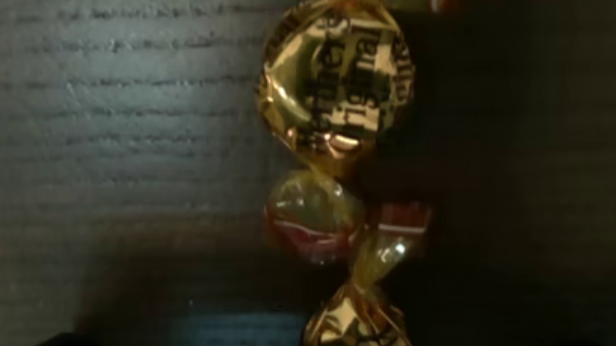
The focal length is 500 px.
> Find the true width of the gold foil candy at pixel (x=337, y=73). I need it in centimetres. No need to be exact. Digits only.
2
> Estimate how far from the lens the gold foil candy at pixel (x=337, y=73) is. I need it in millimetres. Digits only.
66
